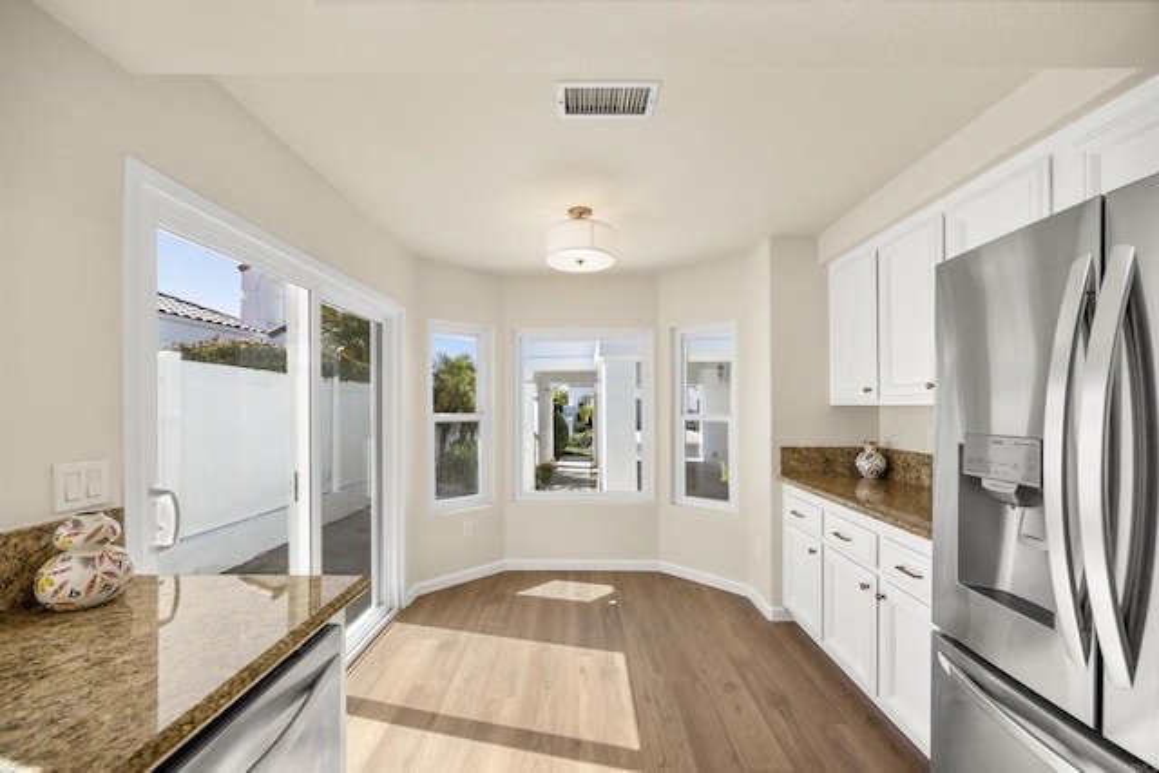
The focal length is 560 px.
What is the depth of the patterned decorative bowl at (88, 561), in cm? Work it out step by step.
Opposite edges: (34, 576), (132, 576)
True size ≈ 20.1 cm
Apparent size = 132 - 34 = 98 px
Distance from the camera = focal length * true size / apparent size = 560 * 20.1 / 98 = 114.9 cm
